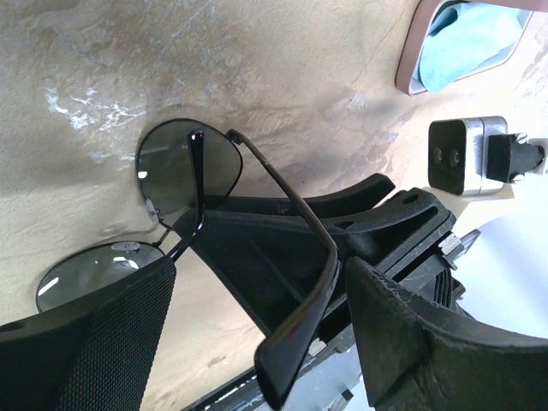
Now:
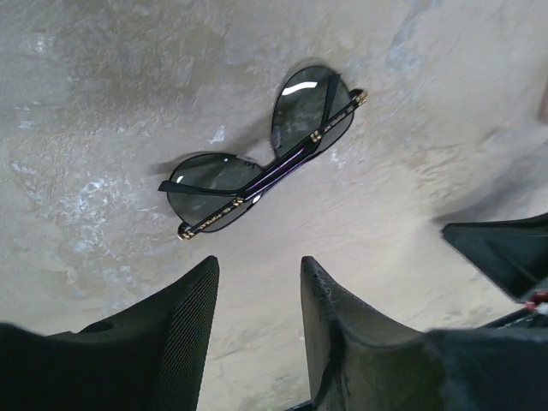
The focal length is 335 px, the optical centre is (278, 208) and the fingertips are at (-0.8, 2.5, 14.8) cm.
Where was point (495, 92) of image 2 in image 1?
[344, 33]
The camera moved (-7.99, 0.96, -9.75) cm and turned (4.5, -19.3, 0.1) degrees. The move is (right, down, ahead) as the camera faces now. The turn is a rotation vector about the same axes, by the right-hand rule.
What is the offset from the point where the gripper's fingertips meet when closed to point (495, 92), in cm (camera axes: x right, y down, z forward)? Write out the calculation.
In image 1: (344, 33)
Lens distortion: small
Corrected for the turn = (344, 33) rotated by (-4.5, 19.3, -0.1) degrees = (469, 45)
Parallax in y = 45 - 92 = -47 px
Pixels from centre = 45 - 208 = -163 px
Depth = (focal length * move down - pixels from centre * move ahead) / parallax = (335 * 0.96 - (-163) * (-9.75)) / (-47) = (321.6 - 1589.25) / (-47) = -1267.65 / (-47) = 27.0 cm
Right of the camera ~ 17.8 cm
Down from the camera ~ -9.5 cm
From the fingertips = (right, down, depth) - fingertips = (17.8, -9.5, 27.0) - (-0.8, 2.5, 14.8) = (18.6, -12.0, 12.2) cm
Between the fingers? no
